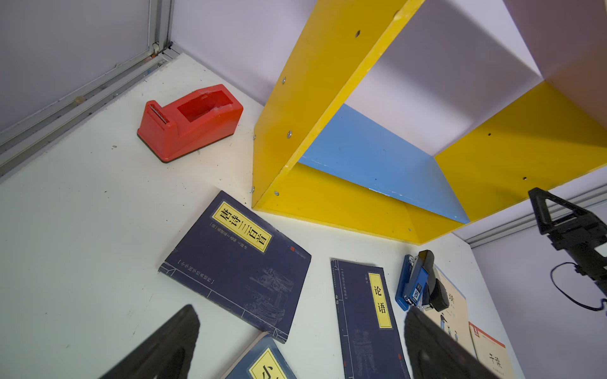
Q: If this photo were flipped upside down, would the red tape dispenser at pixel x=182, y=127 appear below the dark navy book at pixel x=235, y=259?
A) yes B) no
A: A)
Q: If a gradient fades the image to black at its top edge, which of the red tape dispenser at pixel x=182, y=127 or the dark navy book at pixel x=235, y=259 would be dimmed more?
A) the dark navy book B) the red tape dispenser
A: B)
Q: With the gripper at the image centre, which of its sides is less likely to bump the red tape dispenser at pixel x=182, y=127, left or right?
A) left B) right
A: B)
